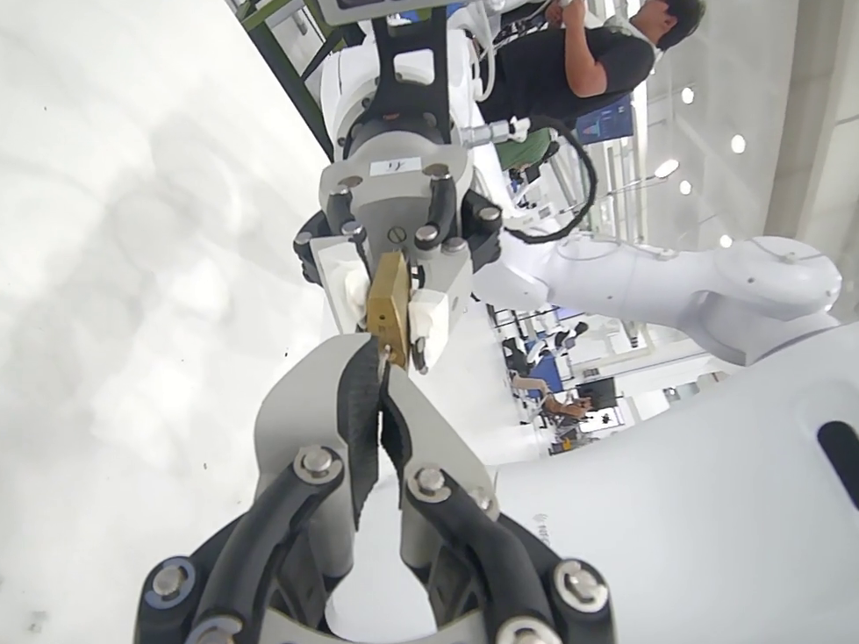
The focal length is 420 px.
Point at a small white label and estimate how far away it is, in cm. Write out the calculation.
Location: (401, 165)
Edge pixels: (369, 170), (421, 163)
Apparent span = √((421 − 369)² + (170 − 163)²) = 52 px
Real span ≈ 2.4 cm
Depth = focal length × real span ÷ apparent span = 420 × 2.4 ÷ 52 = 19.4 cm
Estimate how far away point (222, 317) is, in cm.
33.4
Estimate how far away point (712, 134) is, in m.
4.914
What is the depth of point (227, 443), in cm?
30.4
